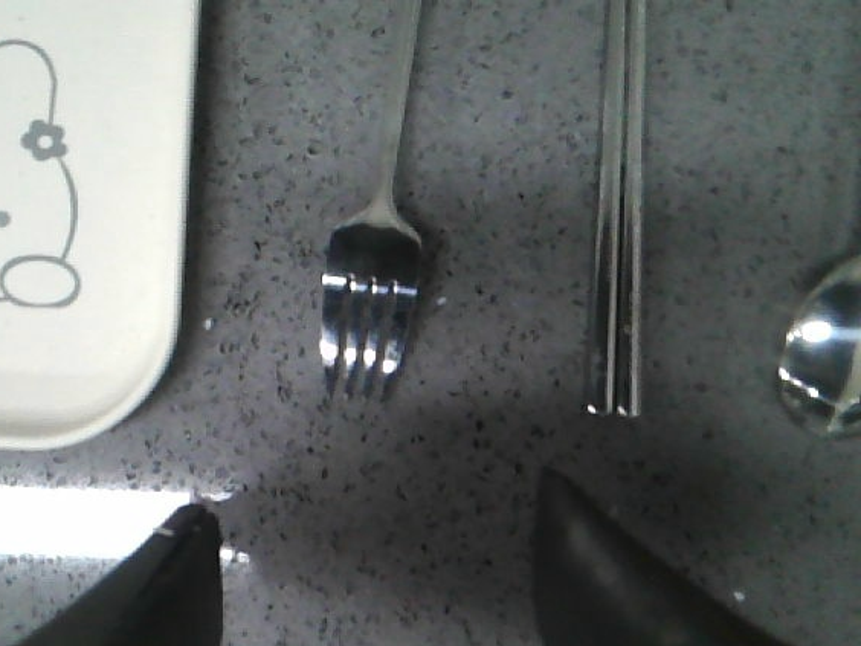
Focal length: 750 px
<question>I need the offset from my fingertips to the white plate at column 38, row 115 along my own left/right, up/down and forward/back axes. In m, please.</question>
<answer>0.092 meters left / 0.058 meters up / 0.113 meters forward</answer>
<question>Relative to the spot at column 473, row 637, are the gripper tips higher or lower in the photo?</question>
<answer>higher</answer>
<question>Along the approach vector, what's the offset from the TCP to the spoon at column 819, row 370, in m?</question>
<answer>0.087 meters</answer>
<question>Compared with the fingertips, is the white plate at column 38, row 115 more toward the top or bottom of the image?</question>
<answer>top</answer>
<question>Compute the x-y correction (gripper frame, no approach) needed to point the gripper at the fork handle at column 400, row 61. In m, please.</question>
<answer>0.005 meters right / 0.072 meters up</answer>
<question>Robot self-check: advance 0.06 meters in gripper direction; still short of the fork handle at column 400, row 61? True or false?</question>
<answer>true</answer>
